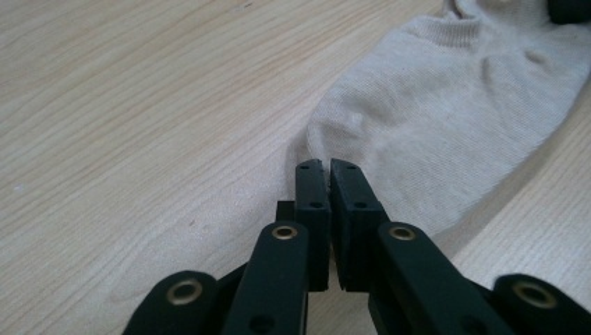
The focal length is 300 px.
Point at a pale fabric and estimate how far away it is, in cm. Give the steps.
Pixel: (439, 113)
Edge pixels: (386, 36), (517, 168)
Span in pixels = sqrt((517 - 386)^2 + (168 - 36)^2) = 186 px
Actual span: about 9.2 cm
Distance = focal length * actual span / span in pixels = 300 * 9.2 / 186 = 14.8 cm
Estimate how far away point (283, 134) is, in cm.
15.1
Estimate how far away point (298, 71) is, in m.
0.169
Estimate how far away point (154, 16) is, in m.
0.195
